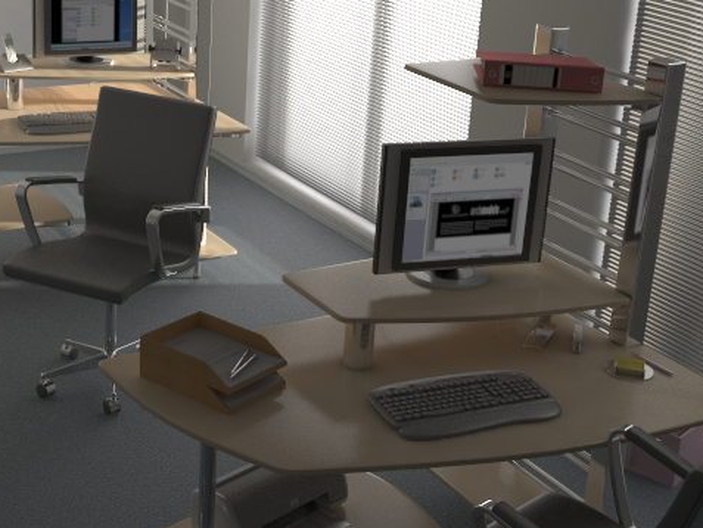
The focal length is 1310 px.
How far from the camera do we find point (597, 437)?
327cm

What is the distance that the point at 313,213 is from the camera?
22.4ft

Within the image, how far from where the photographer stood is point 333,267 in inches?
149

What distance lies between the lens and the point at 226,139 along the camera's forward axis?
760 centimetres

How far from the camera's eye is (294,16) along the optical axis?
687cm

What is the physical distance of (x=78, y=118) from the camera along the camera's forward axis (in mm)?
5534

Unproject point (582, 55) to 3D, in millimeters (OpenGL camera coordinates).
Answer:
(884, 798, -4981)

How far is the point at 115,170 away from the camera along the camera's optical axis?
16.0 feet

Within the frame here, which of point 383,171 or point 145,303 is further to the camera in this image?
point 145,303

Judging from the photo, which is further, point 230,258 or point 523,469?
point 230,258

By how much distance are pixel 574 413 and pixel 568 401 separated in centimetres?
6

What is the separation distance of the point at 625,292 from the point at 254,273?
262cm

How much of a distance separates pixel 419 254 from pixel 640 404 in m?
0.72

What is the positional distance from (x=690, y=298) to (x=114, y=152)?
86.5 inches

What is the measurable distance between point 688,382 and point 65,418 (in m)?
2.23

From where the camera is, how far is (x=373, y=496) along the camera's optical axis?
380 centimetres

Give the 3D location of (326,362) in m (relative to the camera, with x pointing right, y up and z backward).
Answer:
(-0.07, -0.27, -3.56)

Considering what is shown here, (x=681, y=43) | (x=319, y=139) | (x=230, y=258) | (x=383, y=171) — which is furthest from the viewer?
(x=319, y=139)

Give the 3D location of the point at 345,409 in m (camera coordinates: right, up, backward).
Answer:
(-0.02, -0.37, -3.31)

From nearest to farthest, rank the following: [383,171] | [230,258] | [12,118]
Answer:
1. [383,171]
2. [12,118]
3. [230,258]

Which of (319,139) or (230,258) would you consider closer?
(230,258)

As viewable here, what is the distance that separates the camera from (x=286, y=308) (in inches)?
224

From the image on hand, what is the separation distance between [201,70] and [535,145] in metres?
2.60
